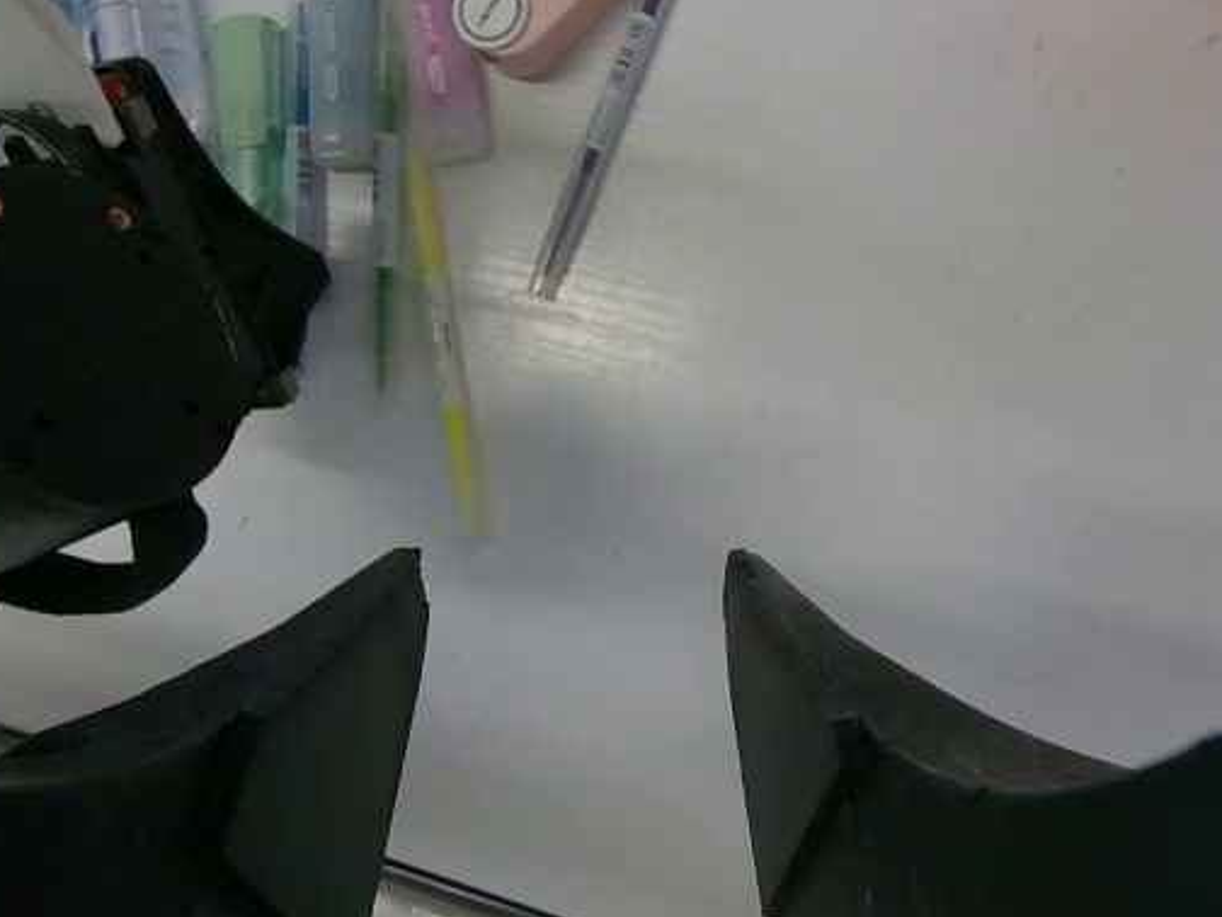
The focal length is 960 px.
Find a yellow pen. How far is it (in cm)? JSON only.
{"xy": [423, 180], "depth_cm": 34.5}
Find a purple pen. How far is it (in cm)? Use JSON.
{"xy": [449, 117], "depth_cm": 33.2}
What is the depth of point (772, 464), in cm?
32.7
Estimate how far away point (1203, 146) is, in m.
0.298
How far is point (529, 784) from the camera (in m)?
0.347
